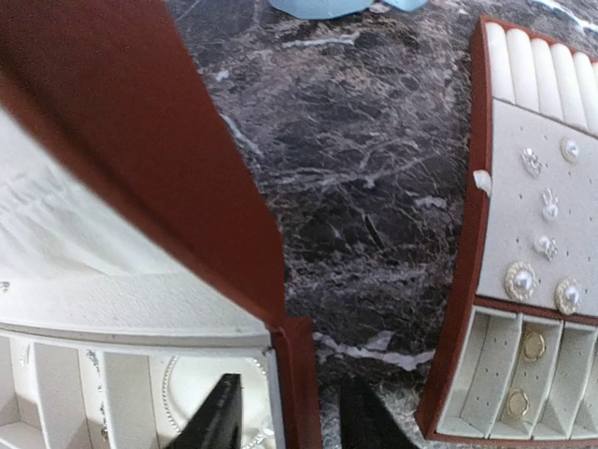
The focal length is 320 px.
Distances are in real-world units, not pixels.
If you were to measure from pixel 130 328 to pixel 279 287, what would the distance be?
0.052 m

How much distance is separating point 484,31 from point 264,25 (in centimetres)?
13.3

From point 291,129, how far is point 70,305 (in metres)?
0.129

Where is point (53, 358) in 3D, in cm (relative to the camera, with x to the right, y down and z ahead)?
(-13.1, 7.3, 13.3)

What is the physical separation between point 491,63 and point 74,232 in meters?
0.186

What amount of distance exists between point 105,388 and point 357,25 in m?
0.234

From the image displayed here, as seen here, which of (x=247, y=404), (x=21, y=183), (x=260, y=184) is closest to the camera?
(x=21, y=183)

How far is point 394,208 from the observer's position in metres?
0.143

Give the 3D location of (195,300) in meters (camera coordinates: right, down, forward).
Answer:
(-0.028, 0.022, 0.089)

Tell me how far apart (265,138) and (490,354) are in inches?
5.88

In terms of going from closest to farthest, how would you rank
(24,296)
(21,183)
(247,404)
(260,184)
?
(21,183), (24,296), (247,404), (260,184)

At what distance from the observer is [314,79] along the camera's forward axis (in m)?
0.163

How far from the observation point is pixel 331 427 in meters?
0.128

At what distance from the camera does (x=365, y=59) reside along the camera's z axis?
0.161 m

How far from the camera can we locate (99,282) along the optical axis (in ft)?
0.311

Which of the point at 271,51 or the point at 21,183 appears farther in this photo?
the point at 271,51

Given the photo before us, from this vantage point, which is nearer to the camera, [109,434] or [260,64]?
[109,434]

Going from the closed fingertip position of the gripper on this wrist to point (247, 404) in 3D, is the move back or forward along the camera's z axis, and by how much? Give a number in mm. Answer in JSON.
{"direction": "forward", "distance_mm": 37}

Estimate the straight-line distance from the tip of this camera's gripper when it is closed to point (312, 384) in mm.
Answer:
29

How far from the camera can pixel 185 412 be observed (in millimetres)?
135

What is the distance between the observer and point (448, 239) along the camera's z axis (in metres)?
0.136

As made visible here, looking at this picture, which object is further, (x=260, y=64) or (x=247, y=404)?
(x=260, y=64)

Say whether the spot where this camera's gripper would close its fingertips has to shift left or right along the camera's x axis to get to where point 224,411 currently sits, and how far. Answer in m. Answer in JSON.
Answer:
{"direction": "left", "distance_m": 0.017}

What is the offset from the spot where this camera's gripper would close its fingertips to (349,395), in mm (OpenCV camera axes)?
(17, -3, -10)

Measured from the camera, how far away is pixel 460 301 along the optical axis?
11.5cm

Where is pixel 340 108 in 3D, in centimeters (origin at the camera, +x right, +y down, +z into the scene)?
(2.6, -6.0, 15.7)

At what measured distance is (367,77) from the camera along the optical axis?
15.8 centimetres
